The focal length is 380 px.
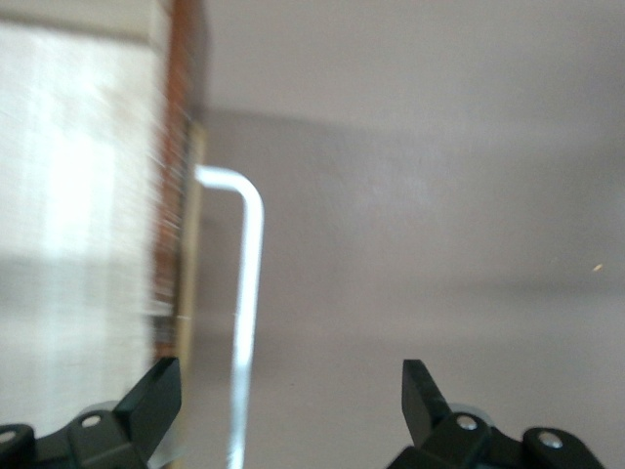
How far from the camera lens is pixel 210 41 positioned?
0.313 m

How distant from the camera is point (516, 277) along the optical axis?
0.352 m

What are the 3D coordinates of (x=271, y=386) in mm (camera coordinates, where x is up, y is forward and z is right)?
(-129, 329, -38)

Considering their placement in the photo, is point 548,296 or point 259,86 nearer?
point 259,86

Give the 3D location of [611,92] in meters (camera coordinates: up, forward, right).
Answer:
(0.140, 0.358, 0.282)

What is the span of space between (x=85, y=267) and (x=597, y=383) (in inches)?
18.28

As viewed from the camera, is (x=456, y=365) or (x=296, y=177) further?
(x=456, y=365)

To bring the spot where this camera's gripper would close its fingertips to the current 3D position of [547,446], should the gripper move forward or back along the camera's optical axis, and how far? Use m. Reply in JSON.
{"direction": "back", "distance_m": 0.070}

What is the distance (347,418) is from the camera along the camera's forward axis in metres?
0.337

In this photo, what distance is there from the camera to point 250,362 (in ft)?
1.069

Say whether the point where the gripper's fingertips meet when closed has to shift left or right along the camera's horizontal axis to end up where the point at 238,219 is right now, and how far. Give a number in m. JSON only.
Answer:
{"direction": "left", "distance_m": 0.055}

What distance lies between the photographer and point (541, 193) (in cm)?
35.3

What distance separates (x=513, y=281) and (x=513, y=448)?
283 mm

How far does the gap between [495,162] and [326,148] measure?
0.157 m

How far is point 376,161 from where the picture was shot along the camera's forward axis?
33.3cm

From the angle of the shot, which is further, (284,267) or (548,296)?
(548,296)

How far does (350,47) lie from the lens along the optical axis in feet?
1.072

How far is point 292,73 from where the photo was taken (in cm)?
32.2

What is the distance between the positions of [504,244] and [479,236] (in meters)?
0.026

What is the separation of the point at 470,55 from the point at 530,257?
19.5cm

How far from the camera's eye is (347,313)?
13.16 inches

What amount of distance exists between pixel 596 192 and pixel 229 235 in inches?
13.62

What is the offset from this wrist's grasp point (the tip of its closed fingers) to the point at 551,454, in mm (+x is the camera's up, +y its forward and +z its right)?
(10, -73, 68)

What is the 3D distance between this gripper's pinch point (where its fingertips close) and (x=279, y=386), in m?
0.179

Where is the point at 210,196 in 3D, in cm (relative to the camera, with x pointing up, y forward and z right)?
(3.5, 31.7, -8.8)
